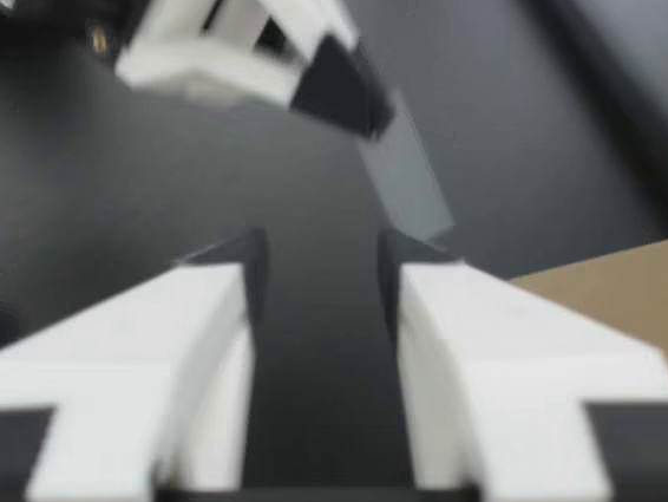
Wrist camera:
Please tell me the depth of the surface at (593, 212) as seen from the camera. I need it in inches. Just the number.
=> 19.2
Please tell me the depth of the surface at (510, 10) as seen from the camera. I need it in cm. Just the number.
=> 60.4
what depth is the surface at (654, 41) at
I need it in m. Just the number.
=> 0.590
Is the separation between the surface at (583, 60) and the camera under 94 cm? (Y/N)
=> Y
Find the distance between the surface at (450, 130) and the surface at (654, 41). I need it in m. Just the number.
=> 0.198
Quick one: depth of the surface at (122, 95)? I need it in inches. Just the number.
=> 20.5
